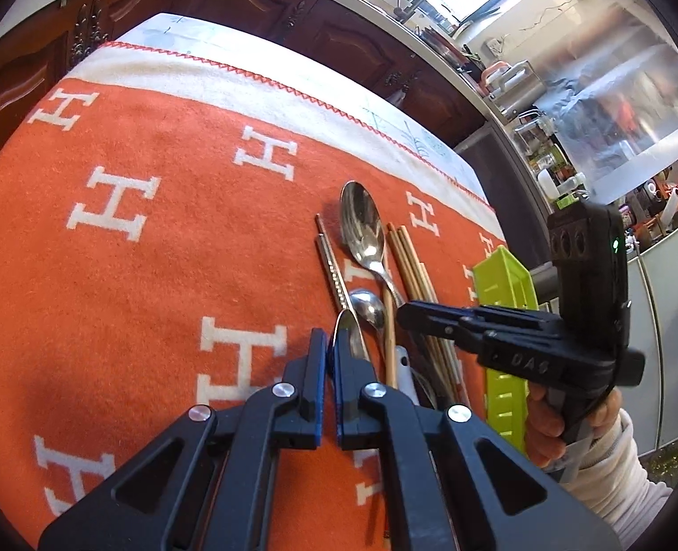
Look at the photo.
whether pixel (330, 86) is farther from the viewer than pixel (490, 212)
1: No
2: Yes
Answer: 1
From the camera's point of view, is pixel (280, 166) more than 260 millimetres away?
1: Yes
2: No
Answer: 2
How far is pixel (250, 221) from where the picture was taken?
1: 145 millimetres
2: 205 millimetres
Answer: 1
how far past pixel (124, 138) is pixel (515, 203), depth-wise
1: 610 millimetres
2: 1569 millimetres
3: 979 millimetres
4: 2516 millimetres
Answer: 1
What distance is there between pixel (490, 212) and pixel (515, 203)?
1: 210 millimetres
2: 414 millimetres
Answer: 2
